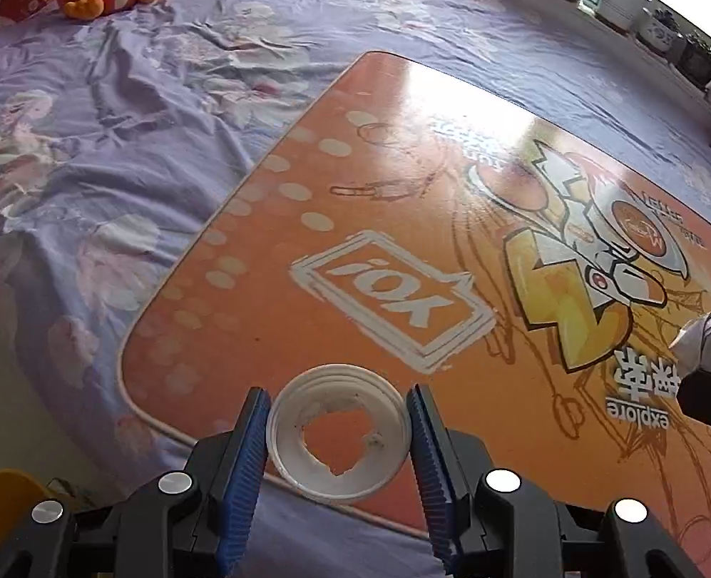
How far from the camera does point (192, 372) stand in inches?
6.45

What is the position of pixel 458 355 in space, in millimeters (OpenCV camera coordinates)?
(48, 31, 198)

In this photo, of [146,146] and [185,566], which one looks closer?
[185,566]

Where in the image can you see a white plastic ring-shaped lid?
(300,460)

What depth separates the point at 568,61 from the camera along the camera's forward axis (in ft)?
4.022

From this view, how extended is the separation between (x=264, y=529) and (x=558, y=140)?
450 mm

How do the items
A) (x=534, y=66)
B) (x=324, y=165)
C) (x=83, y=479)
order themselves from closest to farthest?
(x=324, y=165)
(x=83, y=479)
(x=534, y=66)

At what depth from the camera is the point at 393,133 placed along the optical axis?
0.961 ft

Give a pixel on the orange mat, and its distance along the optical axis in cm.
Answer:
(357, 193), 24.7 cm

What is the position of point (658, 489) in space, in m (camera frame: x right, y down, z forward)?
(0.164, 0.107, 0.176)

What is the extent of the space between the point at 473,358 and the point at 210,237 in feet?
0.456

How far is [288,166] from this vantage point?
0.247 m

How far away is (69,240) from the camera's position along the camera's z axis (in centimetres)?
44.1

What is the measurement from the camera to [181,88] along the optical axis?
0.689 metres

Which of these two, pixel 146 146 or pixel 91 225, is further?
pixel 146 146

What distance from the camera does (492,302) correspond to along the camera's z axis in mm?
222

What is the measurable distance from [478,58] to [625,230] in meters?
0.929

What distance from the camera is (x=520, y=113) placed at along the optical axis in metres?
0.376

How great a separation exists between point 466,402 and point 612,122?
1244 millimetres

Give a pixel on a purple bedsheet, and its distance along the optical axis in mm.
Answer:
[72, 143], 536 mm
